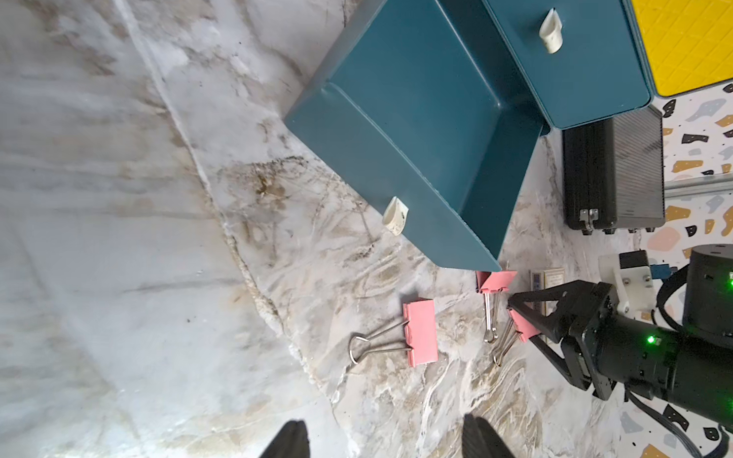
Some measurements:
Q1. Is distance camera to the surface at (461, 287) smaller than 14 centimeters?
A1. No.

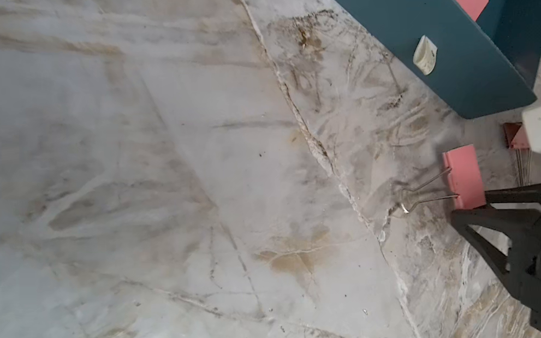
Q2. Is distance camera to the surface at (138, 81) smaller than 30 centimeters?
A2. Yes.

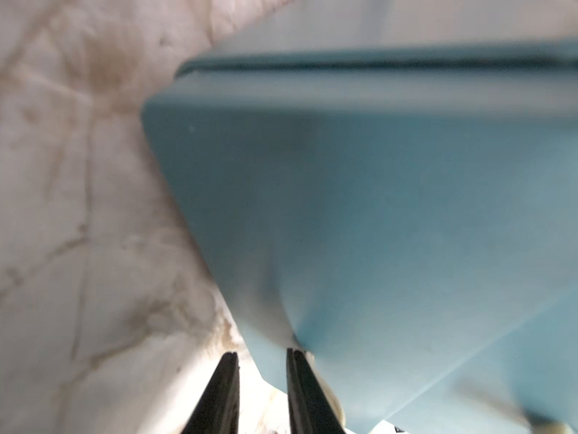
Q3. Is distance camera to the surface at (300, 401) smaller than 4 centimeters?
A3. No.

